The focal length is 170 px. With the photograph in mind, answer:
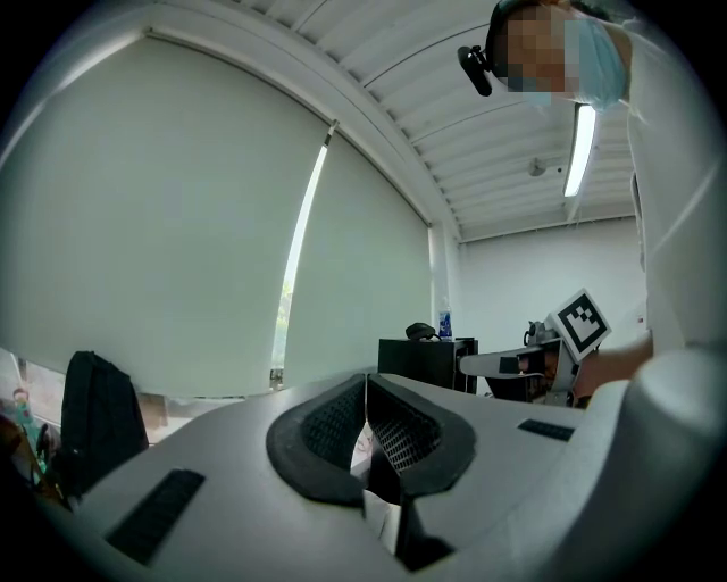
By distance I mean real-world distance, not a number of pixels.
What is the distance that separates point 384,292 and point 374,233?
0.463m

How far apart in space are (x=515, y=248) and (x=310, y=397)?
3462mm

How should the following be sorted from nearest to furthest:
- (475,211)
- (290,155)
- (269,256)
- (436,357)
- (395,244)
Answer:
(436,357) < (269,256) < (290,155) < (395,244) < (475,211)

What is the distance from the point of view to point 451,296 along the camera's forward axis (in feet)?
6.576

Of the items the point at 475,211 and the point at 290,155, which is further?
the point at 475,211

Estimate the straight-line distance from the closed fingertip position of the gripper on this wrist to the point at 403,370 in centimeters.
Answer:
67.3

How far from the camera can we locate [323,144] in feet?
3.138

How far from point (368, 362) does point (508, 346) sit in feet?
7.825

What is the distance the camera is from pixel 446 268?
2016 mm

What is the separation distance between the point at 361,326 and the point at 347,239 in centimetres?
56.3

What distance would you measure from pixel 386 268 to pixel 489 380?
3.993ft

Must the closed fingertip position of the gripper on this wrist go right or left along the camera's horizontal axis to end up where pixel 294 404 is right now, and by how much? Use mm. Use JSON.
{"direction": "left", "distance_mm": 39}

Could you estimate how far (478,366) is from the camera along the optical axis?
0.173 metres

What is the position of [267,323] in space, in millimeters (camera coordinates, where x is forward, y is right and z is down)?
(672, -410, 147)

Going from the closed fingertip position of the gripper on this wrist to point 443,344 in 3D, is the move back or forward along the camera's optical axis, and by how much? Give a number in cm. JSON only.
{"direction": "forward", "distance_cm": 49.7}

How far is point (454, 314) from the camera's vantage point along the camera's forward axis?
2071 mm

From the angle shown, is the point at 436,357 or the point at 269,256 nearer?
the point at 436,357

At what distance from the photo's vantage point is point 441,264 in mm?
2075

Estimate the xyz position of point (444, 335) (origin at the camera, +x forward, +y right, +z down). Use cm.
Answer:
(81.3, 42.2, 24.0)

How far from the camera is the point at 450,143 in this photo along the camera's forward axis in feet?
4.327

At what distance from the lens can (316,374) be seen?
787 mm

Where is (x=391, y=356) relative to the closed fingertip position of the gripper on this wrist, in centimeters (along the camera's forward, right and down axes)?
(63.4, 12.2, 25.4)

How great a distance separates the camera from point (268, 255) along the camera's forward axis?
27.16 inches

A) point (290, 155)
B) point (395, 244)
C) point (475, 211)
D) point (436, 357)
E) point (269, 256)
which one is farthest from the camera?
point (475, 211)

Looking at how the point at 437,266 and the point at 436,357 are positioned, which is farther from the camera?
the point at 437,266

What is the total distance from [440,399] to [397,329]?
1.359 meters

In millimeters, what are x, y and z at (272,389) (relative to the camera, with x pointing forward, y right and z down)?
(649, -407, 450)
